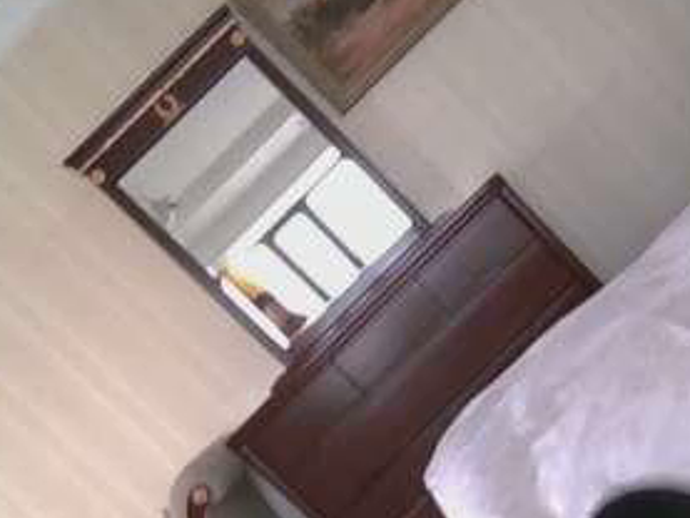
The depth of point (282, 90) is 3.4 m.
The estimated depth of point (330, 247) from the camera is 3.4 m.
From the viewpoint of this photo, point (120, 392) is 3.5 m away.
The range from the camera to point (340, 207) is 3.4 m.
